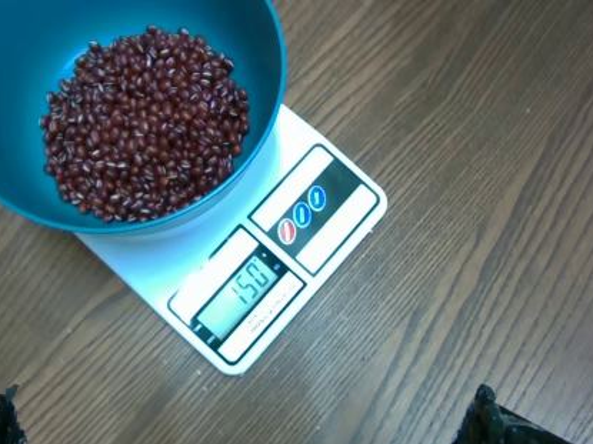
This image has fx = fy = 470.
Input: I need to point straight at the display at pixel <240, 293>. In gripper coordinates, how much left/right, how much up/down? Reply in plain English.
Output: Aligning the claw with the display at pixel <240, 293> in the end effector's frame takes 0.1 inches left and 2.8 inches down.
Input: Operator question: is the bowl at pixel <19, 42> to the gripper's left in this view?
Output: yes
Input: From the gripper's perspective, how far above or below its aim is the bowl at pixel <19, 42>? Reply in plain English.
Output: According to the wrist camera, the bowl at pixel <19, 42> sits relative to the claw's center line at 2.7 inches up.
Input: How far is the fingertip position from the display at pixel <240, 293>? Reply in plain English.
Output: The separation between the fingertips and the display at pixel <240, 293> measures 7.4 inches.
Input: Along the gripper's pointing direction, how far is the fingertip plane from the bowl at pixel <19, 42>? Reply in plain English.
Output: The forward offset of the bowl at pixel <19, 42> from the gripper's fingertips along the tool axis is 8.5 inches.
